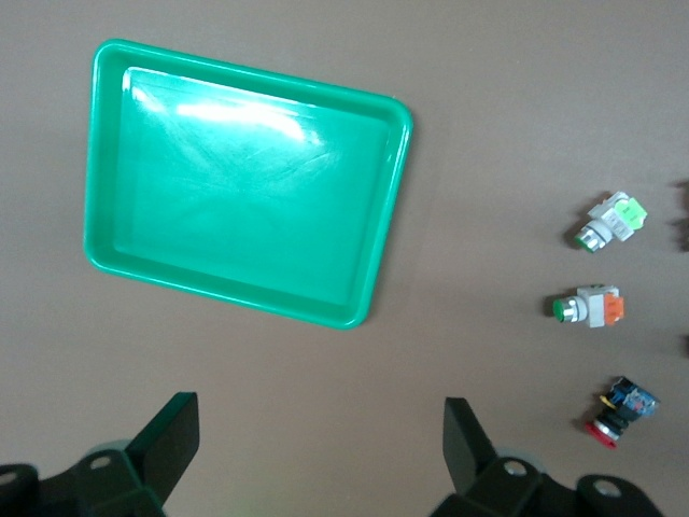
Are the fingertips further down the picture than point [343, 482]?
no
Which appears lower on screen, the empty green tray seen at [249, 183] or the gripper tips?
the gripper tips
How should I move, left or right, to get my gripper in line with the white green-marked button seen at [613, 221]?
right
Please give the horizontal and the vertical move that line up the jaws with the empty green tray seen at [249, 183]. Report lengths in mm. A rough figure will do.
101 left / 124 up
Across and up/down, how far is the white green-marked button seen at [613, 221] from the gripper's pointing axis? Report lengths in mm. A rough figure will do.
278 right / 82 up
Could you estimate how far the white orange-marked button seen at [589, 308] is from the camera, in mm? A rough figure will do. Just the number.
443
